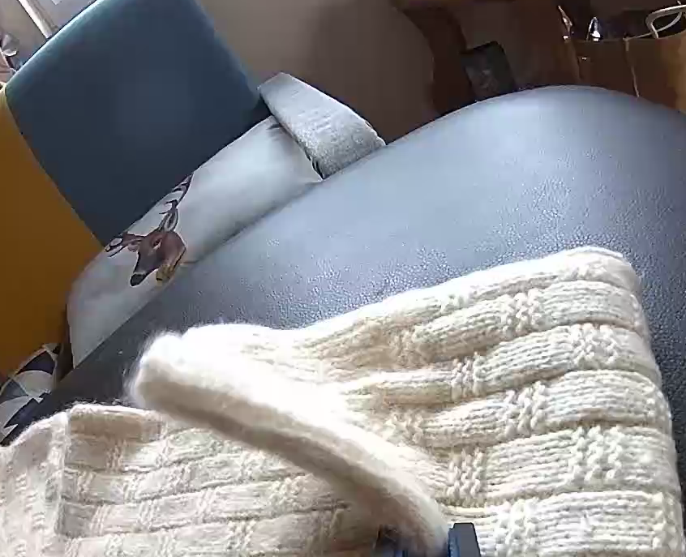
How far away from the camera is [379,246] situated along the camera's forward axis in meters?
0.260

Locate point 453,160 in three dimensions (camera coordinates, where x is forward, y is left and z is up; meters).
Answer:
(0.292, -0.064, 0.073)

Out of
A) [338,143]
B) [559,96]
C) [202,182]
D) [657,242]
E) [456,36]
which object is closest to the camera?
[657,242]

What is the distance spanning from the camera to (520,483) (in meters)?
0.108

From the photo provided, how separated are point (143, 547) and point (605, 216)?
245 millimetres

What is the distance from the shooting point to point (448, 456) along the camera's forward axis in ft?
0.408

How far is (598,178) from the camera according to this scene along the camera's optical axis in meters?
0.216

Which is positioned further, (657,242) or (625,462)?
(657,242)

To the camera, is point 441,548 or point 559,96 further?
point 559,96

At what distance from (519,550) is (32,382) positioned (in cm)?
92.8

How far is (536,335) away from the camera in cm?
13.0

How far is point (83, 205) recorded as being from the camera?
0.816 meters

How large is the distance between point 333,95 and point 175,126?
42.0 centimetres

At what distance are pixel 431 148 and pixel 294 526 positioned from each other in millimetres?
249

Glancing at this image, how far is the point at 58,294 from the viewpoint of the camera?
33.90 inches

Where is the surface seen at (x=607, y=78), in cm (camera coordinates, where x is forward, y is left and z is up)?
(72.8, -42.7, 37.4)

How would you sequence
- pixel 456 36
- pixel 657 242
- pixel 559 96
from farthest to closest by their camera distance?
pixel 456 36
pixel 559 96
pixel 657 242

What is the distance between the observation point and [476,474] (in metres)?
0.117

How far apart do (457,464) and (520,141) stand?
0.216m

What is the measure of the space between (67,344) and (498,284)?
973 millimetres

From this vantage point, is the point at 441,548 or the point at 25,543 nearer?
the point at 441,548

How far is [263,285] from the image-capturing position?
292 mm

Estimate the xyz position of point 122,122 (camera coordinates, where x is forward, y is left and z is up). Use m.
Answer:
(0.790, 0.388, 0.291)
